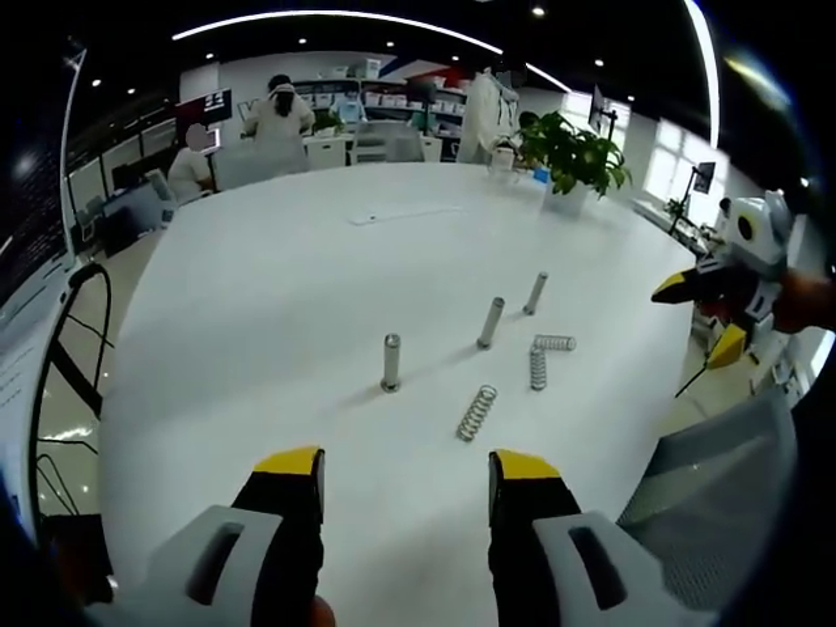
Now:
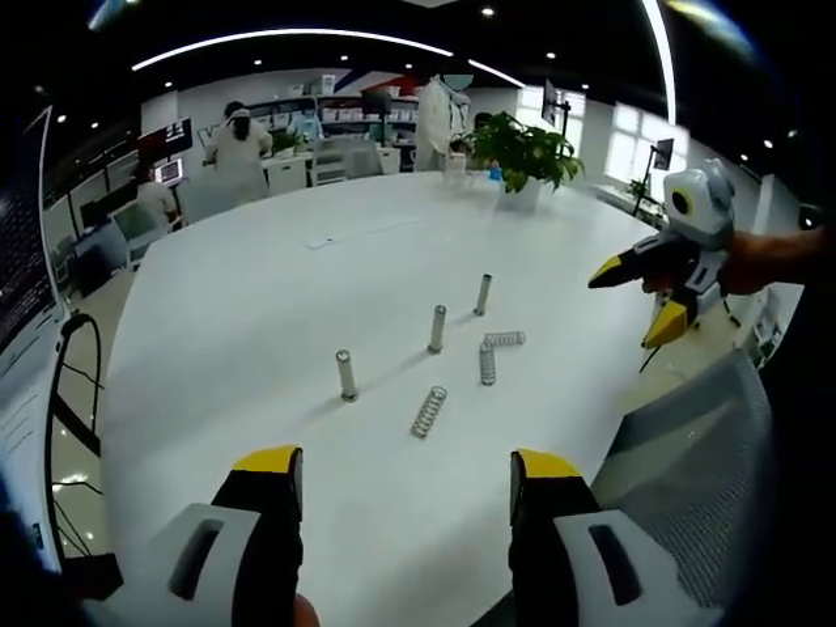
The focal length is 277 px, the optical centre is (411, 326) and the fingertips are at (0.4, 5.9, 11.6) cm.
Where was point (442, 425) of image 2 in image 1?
[489, 429]
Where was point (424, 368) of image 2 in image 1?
[472, 364]
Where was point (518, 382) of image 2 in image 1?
[567, 391]
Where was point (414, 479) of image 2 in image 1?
[455, 486]
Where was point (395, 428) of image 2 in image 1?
[439, 427]
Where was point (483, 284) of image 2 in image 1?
[537, 283]
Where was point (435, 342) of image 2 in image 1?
[485, 337]
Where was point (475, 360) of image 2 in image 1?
[525, 362]
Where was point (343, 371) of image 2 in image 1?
[389, 357]
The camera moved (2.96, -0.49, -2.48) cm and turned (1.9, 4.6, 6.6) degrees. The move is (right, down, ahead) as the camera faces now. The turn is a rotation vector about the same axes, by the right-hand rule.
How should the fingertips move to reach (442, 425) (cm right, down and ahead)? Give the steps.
Match in image 1: (489, 429)
Lens distortion: too large to triangulate
Depth ≈ 24.2 cm
Right of the camera ≈ 2.8 cm
Down from the camera ≈ 9.1 cm
From the fingertips = (right, down, depth) − fingertips = (2.8, 9.1, 24.2) − (0.4, 5.9, 11.6) = (2.4, 3.2, 12.6) cm
Would closing now pinch that exact spot? no
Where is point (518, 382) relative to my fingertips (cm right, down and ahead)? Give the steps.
Match in image 1: (567, 391)
Lens distortion: too large to triangulate
Depth ≈ 28.3 cm
Right of the camera ≈ 11.7 cm
Down from the camera ≈ 6.1 cm
From the fingertips = (right, down, depth) − fingertips = (11.7, 6.1, 28.3) − (0.4, 5.9, 11.6) = (11.3, 0.2, 16.7) cm
Would closing now pinch that exact spot? no
